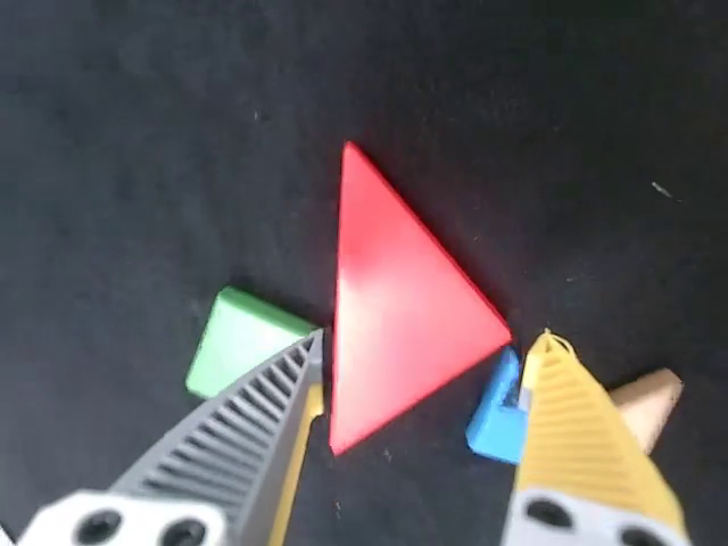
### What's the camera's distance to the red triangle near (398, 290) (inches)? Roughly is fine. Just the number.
6

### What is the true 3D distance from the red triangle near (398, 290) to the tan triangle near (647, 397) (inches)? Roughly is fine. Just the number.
3

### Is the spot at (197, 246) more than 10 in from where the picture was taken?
no

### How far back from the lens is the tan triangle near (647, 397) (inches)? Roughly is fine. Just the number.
6

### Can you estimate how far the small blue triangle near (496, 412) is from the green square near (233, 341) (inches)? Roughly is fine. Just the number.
3

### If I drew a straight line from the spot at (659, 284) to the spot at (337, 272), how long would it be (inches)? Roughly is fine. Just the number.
3

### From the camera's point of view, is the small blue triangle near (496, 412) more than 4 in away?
yes

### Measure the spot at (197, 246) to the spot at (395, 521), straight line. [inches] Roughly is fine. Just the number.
5

